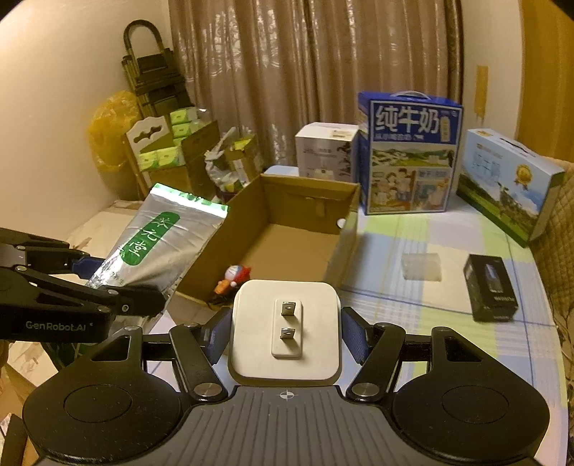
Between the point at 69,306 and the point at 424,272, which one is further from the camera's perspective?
the point at 424,272

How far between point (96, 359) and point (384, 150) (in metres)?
0.574

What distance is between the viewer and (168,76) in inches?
61.20

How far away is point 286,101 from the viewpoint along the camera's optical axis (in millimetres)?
1532

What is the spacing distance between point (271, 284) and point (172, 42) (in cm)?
226.3

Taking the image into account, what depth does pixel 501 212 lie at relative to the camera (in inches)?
20.13

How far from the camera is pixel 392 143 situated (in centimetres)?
50.0

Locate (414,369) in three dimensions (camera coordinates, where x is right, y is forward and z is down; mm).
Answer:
(176, 313, 169)

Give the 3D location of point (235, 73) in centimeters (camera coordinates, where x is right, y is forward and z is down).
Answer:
(-34.2, 148.9, -115.4)

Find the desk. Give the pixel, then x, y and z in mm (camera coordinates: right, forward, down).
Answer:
(412, 304), at (215, 415, 98)

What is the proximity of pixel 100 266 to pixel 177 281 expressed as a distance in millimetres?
68

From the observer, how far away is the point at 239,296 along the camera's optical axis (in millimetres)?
131

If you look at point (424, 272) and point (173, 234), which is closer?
point (173, 234)

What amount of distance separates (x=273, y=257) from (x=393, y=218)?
30.1cm

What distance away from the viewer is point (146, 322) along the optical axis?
0.524ft

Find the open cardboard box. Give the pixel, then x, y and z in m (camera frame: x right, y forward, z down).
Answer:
[280,218], at (-0.015, 0.608, -0.065)

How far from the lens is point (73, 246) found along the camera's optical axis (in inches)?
46.10

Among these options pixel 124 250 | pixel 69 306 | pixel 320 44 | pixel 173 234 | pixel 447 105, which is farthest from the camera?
pixel 320 44

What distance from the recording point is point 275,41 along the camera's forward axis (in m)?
1.267

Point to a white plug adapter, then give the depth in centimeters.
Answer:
(285, 329), 11.5 centimeters
